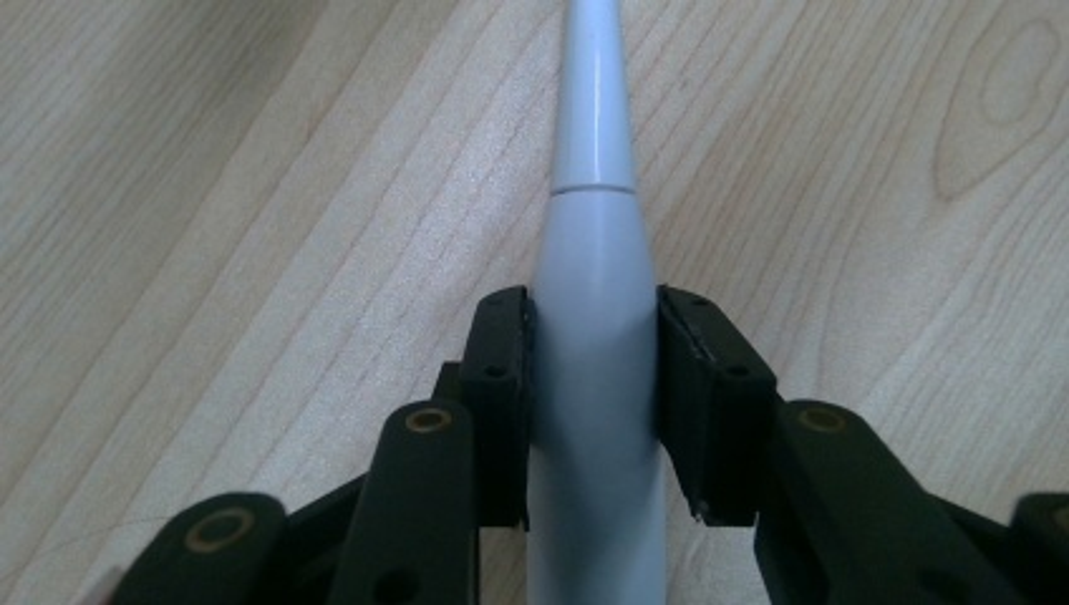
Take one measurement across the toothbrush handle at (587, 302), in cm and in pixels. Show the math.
Real size ≈ 2.0 cm
Edges: (535, 302), (656, 302)
Size in the image = 656 − 535 = 121 px
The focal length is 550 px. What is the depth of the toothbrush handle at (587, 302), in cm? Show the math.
Depth = focal length × real size / size in the image = 550 × 2.0 / 121 = 9.1 cm
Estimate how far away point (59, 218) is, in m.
0.107
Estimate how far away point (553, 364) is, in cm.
8.7
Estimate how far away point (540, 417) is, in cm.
8.8
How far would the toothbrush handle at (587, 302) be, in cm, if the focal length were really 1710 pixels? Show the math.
Depth = focal length × real size / size in the image = 1710 × 2.0 / 121 = 28.3 cm
